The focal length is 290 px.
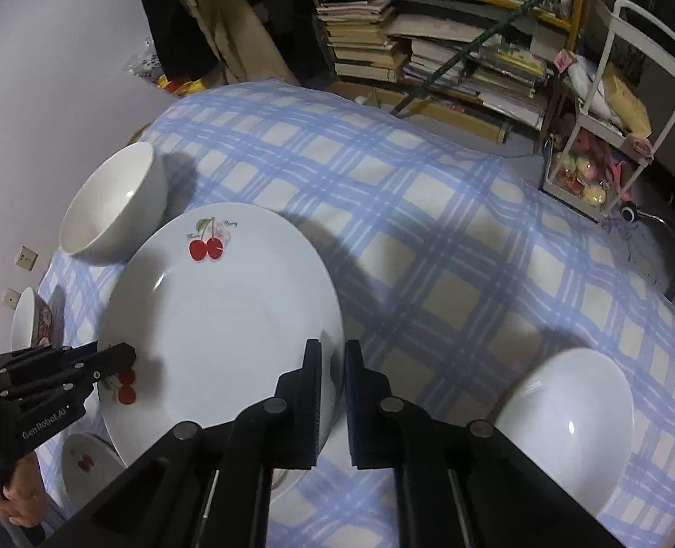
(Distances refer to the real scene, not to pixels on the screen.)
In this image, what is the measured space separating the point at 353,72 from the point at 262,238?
0.841 metres

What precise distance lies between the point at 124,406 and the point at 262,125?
0.901 ft

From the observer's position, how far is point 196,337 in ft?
0.565

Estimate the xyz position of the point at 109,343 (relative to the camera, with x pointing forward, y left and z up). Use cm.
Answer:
(16.0, 16.5, -5.1)

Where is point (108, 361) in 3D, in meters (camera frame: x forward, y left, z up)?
(0.144, 0.153, -0.059)

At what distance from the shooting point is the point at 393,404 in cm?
7.7

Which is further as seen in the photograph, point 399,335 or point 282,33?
point 282,33

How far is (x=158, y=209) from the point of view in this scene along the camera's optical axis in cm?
21.7

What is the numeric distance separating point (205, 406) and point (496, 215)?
0.229m

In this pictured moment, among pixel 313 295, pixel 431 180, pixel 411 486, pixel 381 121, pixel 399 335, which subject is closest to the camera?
pixel 411 486

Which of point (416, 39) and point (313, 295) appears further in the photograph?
point (416, 39)

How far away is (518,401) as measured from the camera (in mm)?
97

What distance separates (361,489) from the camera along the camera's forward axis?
0.444 feet

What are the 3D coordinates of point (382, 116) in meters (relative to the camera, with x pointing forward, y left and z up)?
(0.265, -0.047, 0.161)

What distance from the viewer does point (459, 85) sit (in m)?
0.637

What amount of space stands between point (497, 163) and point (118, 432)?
37.5 cm

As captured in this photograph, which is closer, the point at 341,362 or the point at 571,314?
the point at 341,362

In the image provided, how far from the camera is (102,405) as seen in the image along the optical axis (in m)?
0.136

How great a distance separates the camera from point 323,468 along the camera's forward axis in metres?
0.145

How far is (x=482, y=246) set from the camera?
0.567 feet

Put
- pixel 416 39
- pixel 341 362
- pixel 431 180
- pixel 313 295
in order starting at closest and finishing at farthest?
1. pixel 341 362
2. pixel 313 295
3. pixel 431 180
4. pixel 416 39

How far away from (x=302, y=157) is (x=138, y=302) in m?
0.176

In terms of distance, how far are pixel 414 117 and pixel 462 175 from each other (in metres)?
0.717
